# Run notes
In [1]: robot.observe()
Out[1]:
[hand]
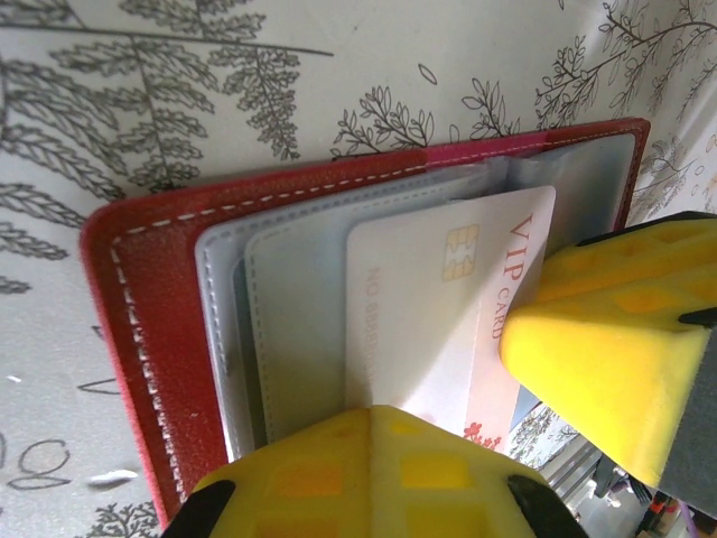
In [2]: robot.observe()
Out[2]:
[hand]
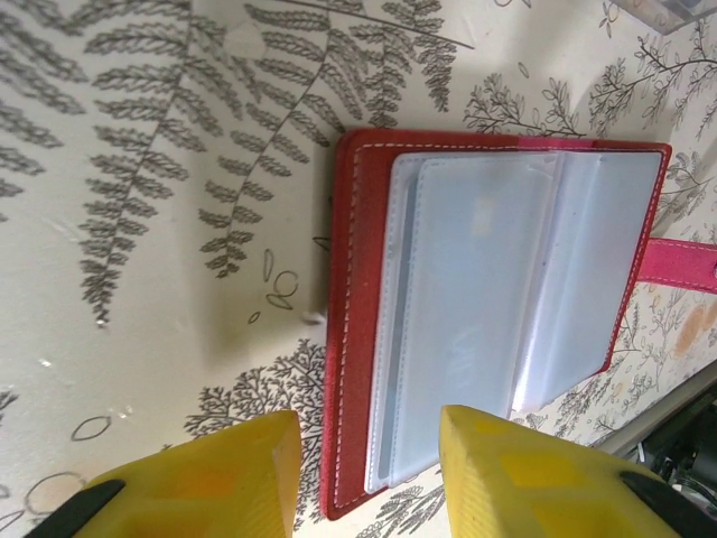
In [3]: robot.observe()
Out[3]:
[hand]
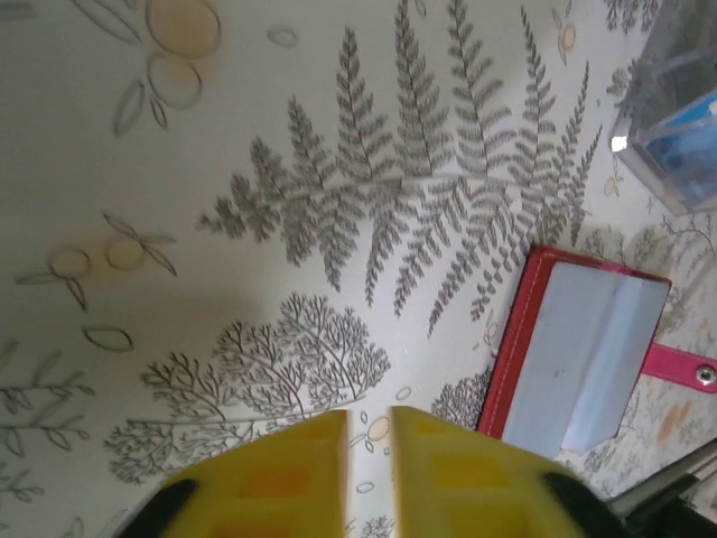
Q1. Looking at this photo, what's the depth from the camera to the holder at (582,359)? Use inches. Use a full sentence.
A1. The distance between the lens and the holder at (582,359) is 8.0 in.

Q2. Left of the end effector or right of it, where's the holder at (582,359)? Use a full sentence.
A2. Relative to the end effector, the holder at (582,359) falls on the right.

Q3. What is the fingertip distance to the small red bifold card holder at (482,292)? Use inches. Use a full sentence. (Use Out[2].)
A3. The distance separating the small red bifold card holder at (482,292) from the fingertips is 2.1 in.

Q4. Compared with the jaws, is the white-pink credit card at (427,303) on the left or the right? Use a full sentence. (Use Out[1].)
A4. Relative to the gripper, the white-pink credit card at (427,303) is on the right.

